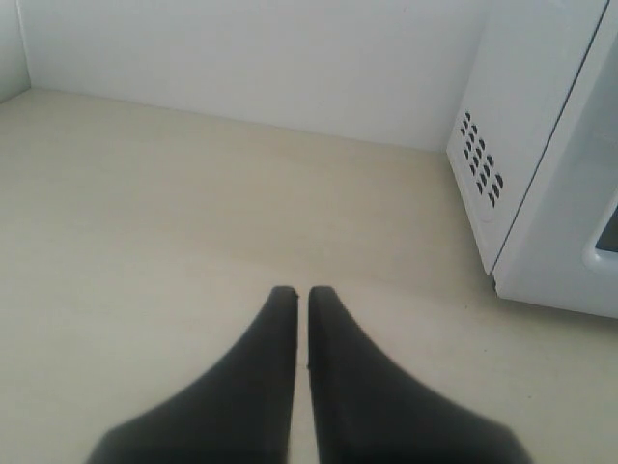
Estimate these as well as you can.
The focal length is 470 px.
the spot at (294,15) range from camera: 59.1 cm
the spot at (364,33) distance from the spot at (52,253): 42.6 cm
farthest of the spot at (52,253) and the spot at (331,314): the spot at (52,253)
